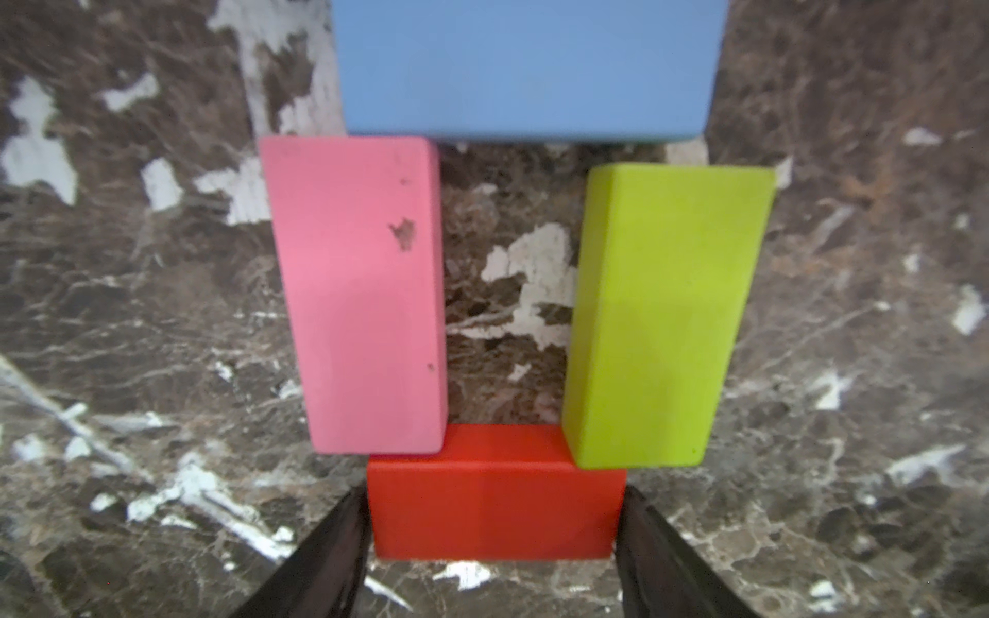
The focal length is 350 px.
1. In a mirror-image copy of the picture, is the red block located at x=493, y=481 farther left than the green block located at x=663, y=309?
no
2. A pointer held at the green block located at x=663, y=309 should indicate the pink block located at x=358, y=294. Which way in the image does it aim horizontally, right or left?
left
3. Using screen coordinates where y increases downward, is the dy needed to move a cursor from the red block located at x=493, y=481 to the green block located at x=663, y=309 positive or negative?
negative
4. Does a band rising from the image's bottom edge touch the red block located at x=493, y=481 before it touches the pink block located at x=358, y=294?
yes
